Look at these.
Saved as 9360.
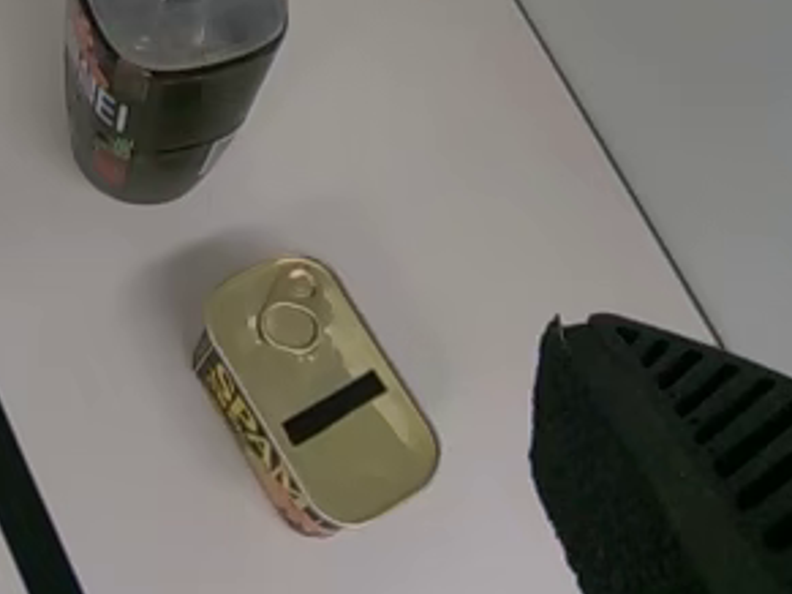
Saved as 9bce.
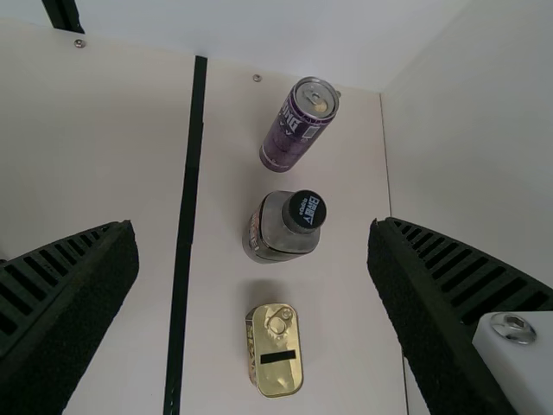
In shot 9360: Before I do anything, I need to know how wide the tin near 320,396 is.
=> From the image, the width of the tin near 320,396 is estimated at 63 mm.
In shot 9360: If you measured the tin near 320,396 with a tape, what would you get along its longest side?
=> The object referred to as the tin near 320,396 is roughly 102 mm long.
